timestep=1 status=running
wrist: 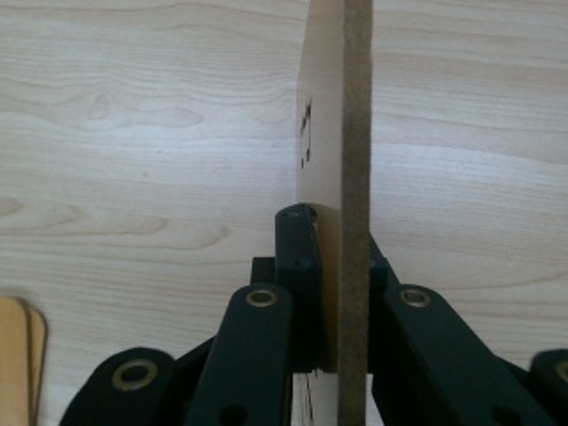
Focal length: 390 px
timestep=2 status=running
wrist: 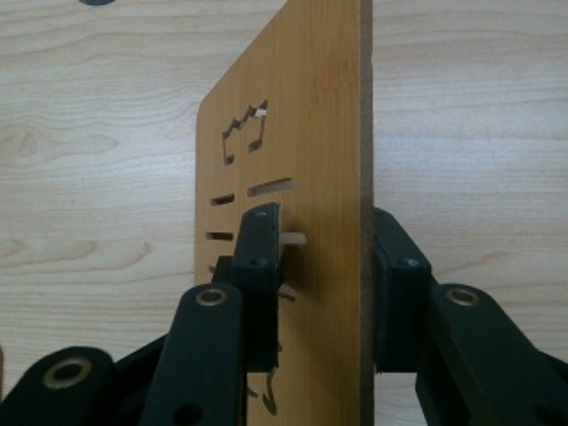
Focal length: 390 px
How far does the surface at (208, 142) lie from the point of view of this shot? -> about 0.187 m
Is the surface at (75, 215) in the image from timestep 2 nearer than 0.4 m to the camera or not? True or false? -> true
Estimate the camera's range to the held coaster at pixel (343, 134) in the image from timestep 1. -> about 0.063 m
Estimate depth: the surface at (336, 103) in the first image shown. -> about 0.068 m
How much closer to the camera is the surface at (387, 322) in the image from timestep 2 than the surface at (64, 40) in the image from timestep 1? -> 0.140 m
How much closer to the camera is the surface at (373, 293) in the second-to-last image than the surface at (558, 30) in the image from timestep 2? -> 0.100 m
